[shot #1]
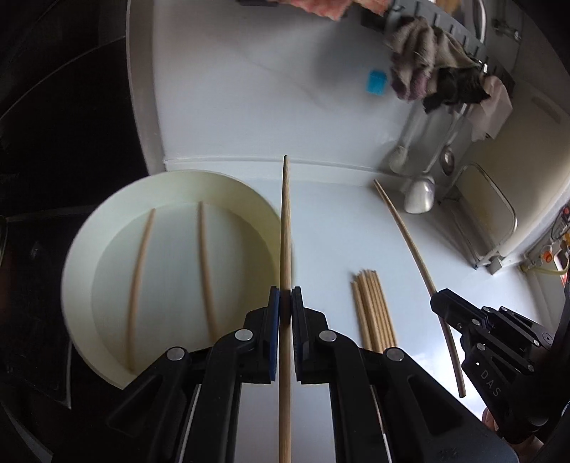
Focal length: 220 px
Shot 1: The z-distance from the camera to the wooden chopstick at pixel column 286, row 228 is sixteen centimetres.
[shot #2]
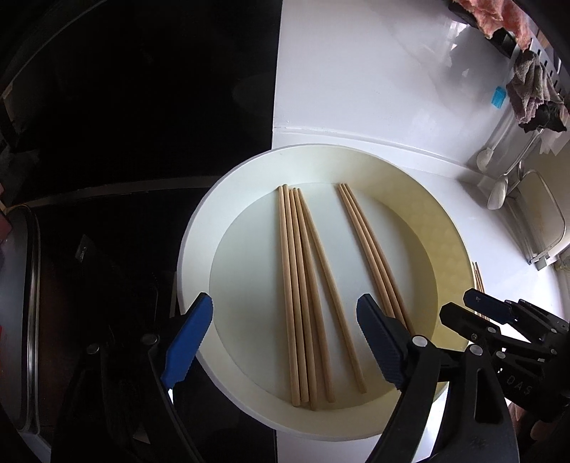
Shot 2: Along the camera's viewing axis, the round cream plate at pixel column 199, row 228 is eighteen centimetres out.
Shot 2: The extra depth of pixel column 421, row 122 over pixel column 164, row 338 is twenty-two centimetres.
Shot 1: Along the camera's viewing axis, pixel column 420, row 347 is twenty-five centimetres out.
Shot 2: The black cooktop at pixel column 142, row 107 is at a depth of eighteen centimetres.
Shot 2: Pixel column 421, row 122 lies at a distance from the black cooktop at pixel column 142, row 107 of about forty-two centimetres.
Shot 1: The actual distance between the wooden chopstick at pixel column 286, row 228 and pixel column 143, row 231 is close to twenty-four centimetres.
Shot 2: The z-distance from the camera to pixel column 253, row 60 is sixteen centimetres.
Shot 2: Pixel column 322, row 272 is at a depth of twenty-one centimetres.
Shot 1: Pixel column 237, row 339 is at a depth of seven centimetres.
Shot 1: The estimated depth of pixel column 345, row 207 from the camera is forty centimetres.
